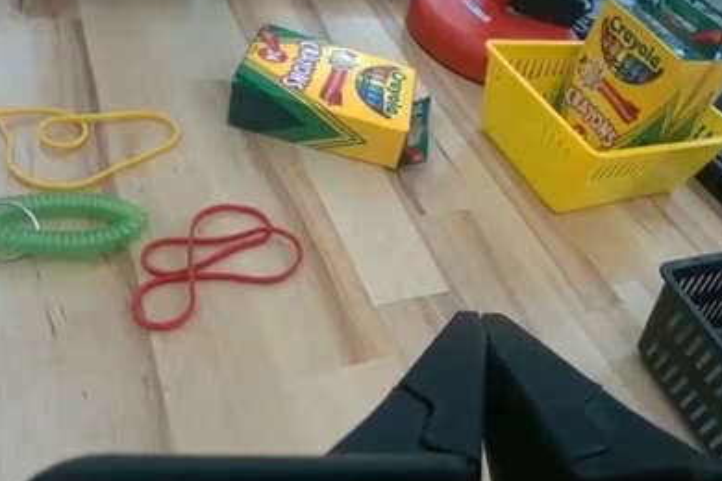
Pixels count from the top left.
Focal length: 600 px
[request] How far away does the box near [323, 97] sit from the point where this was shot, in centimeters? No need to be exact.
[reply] 33
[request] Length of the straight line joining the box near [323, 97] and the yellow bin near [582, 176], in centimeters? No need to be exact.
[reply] 15
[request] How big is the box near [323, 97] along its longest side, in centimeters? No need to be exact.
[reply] 11
